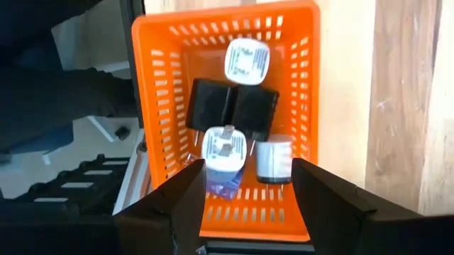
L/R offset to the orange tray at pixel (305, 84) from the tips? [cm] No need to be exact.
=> Roughly 4 cm to the right.
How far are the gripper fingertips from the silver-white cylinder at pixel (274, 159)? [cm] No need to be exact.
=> Approximately 7 cm.
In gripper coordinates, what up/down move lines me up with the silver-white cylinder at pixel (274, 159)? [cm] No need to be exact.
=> Go 3 cm down.
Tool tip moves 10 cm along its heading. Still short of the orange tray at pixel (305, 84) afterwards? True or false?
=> False
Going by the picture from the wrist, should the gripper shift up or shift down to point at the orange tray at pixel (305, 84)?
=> Up, in the camera frame.
